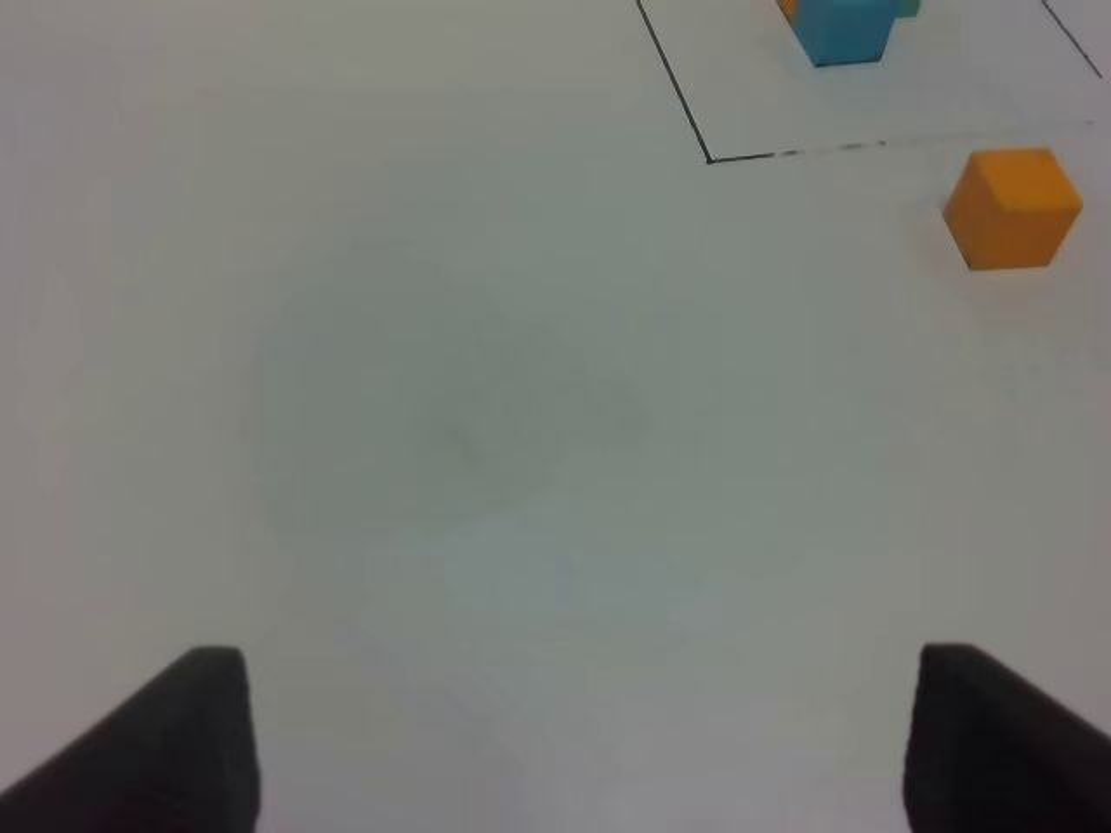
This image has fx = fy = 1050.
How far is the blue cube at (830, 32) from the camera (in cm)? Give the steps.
Actual span: about 5.1 cm
Edge pixels: (795, 32), (889, 32)
Span in the image = 889 - 795 = 94 px
Distance from the camera = focal length * actual span / span in the image = 1050 * 5.1 / 94 = 57.0 cm
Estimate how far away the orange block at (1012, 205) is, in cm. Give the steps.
Actual span: about 5.4 cm
Edge pixels: (1010, 149), (1016, 267)
Span in the image = sqrt((1016 - 1010)^2 + (267 - 149)^2) = 118 px
Distance from the camera = focal length * actual span / span in the image = 1050 * 5.4 / 118 = 48.1 cm
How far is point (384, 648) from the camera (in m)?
0.366
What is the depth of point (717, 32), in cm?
60.3
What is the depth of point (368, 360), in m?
0.443
